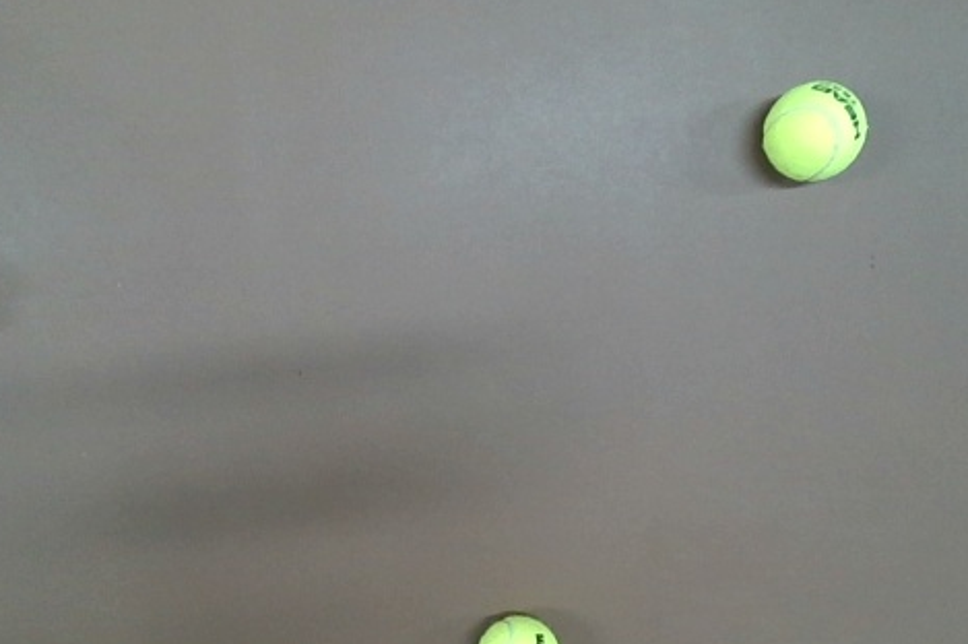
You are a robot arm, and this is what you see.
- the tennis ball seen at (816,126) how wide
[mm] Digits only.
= 65
